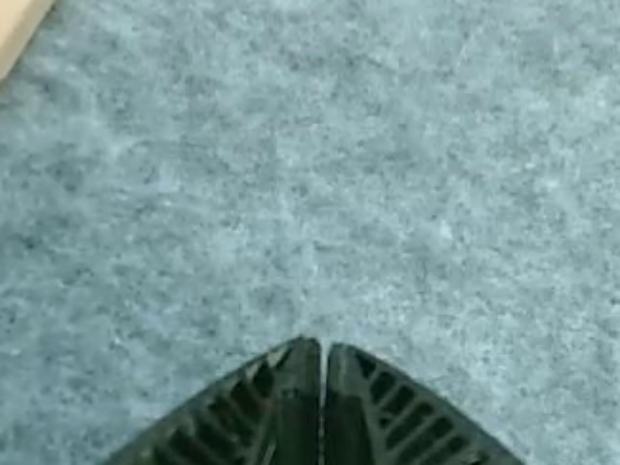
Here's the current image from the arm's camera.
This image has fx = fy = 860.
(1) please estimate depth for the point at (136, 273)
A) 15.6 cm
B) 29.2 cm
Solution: A
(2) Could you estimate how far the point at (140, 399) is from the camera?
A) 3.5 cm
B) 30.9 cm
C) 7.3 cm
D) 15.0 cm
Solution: D
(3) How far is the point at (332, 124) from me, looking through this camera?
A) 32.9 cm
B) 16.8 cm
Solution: B
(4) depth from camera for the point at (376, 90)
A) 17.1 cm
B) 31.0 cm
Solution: A
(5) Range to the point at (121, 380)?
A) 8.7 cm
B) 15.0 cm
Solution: B
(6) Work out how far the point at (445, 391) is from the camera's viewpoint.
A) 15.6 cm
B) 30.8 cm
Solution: A
